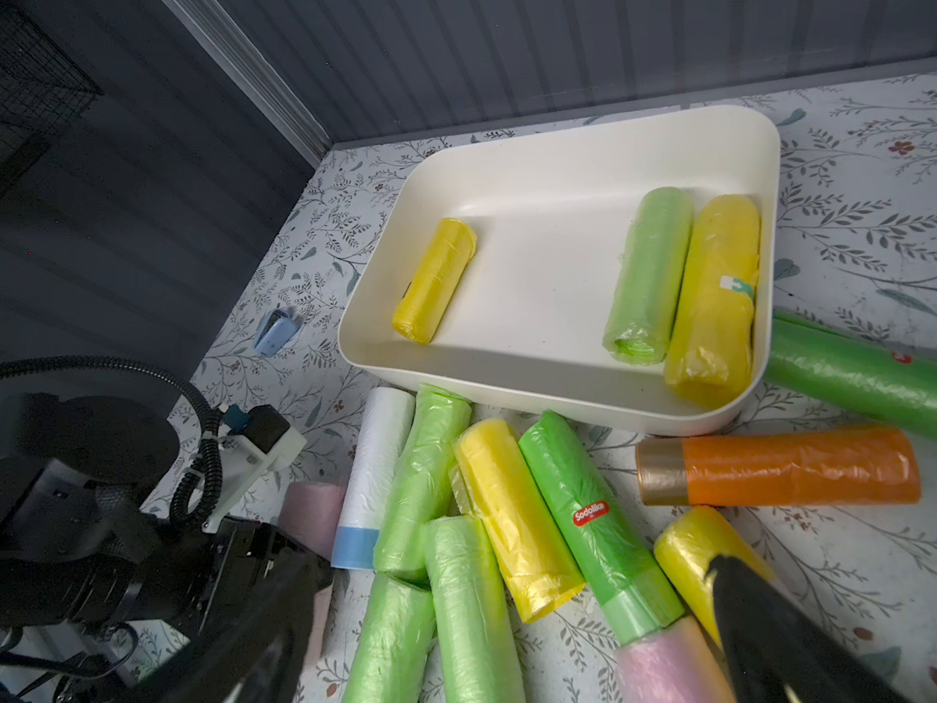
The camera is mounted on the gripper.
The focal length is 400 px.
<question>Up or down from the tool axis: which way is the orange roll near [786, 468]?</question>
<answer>In the gripper's own frame, pointing straight at the orange roll near [786, 468] requires the gripper to move down.</answer>
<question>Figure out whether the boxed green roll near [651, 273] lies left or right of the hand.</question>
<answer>Confirmed: right.</answer>
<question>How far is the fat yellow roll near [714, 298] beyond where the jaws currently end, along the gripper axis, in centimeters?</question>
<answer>Roughly 21.4 centimeters.</answer>
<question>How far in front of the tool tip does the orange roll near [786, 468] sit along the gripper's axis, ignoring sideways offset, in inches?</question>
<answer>Something like 4.9 inches.</answer>
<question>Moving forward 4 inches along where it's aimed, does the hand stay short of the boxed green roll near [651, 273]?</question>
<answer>Yes</answer>
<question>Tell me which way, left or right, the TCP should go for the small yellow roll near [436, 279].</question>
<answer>From what I can see, left.</answer>
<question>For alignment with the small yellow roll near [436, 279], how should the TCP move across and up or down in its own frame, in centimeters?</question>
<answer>The gripper should go 8.7 centimeters to the left and 3.7 centimeters down.</answer>
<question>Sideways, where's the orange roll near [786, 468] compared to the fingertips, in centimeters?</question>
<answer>16.0 centimeters to the right, approximately.</answer>
